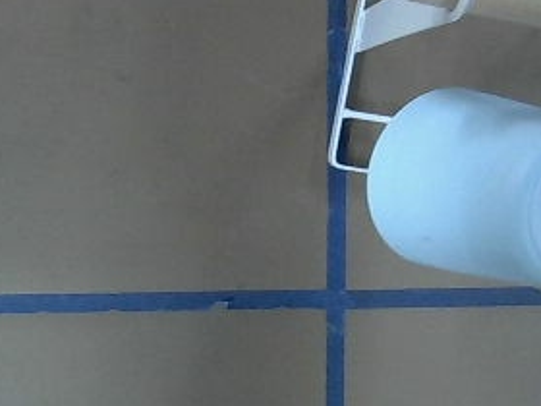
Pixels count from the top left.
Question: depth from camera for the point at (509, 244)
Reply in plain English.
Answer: Around 0.316 m.

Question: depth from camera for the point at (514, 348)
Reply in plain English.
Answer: Around 0.480 m.

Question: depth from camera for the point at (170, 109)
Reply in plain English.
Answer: Around 0.453 m.

